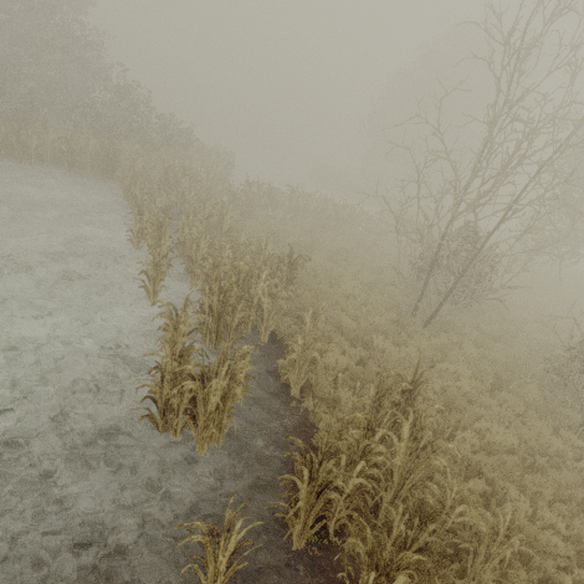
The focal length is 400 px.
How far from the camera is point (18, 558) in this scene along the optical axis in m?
4.40

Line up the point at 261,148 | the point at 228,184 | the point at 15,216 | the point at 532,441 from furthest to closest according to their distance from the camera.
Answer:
the point at 261,148 > the point at 228,184 > the point at 15,216 > the point at 532,441

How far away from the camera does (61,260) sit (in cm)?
1187

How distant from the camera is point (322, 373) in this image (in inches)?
327

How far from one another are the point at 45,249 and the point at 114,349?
578cm

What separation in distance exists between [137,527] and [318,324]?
204 inches

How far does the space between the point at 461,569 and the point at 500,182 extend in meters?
8.99

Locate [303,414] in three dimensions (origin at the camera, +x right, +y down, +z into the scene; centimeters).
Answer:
(25, 238, 753)

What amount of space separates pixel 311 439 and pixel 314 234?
15.2 metres

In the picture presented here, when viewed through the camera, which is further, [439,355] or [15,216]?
[15,216]

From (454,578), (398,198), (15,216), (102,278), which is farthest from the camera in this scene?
(398,198)

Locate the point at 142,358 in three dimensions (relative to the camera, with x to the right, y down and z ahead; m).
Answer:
(-3.01, 1.38, 8.30)

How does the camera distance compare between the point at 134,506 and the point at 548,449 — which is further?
the point at 548,449

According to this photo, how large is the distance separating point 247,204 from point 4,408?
54.6 ft

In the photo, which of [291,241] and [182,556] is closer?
[182,556]

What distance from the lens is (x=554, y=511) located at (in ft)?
20.2

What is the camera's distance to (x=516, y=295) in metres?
17.8

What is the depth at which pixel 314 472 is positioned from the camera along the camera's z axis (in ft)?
14.9

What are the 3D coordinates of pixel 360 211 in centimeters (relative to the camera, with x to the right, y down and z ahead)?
(443, -497, 2514)

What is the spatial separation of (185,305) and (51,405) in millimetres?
2655

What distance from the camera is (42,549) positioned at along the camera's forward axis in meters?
4.52

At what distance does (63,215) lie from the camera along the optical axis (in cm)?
1540
